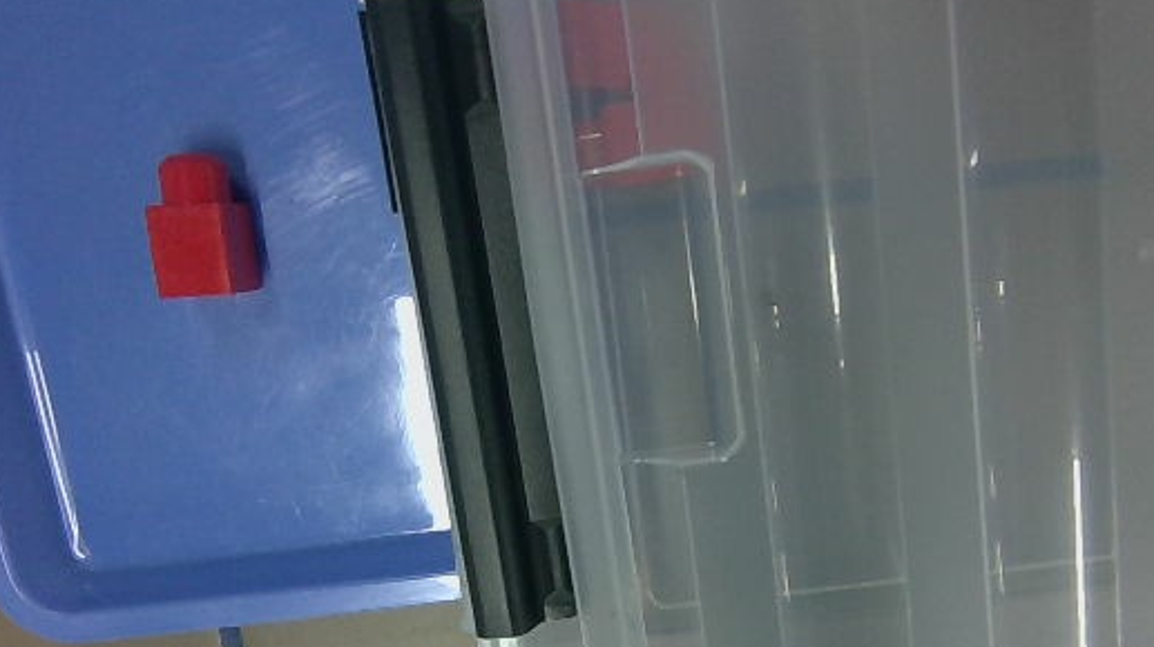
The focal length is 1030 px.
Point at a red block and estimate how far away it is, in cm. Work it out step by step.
Position in the image: (199, 230)
Endpoints: (189, 155), (211, 294)
Apparent size = sqrt((211 - 189)**2 + (294 - 155)**2) = 141 px
Actual size ~ 5.6 cm
Depth = focal length * actual size / apparent size = 1030 * 5.6 / 141 = 40.9 cm
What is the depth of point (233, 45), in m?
0.426
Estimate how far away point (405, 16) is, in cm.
25.9
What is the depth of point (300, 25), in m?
0.424
